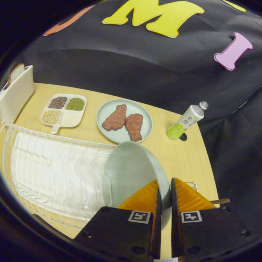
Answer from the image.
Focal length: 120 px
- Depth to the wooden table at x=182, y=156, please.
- 41.9 cm
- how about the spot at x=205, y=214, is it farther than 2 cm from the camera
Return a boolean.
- True
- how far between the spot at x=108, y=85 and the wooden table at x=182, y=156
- 50.4 cm
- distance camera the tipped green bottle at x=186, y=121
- 35.0 cm
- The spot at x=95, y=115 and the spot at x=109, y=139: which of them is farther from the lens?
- The spot at x=95, y=115
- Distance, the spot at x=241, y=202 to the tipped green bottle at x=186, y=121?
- 82.9 cm
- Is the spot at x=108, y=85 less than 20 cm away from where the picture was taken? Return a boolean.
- False
